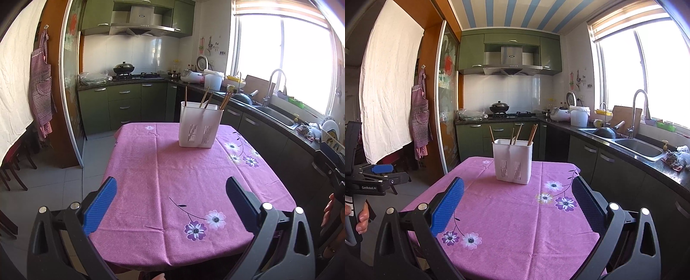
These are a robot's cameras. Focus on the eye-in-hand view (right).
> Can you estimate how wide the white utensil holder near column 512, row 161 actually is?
5.5 inches
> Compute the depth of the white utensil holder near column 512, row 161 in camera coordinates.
18.8 inches
